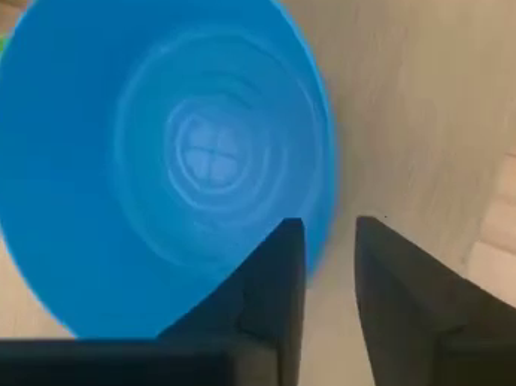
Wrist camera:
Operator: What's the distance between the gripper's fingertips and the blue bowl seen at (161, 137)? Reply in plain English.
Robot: About 9.1 cm from the blue bowl.
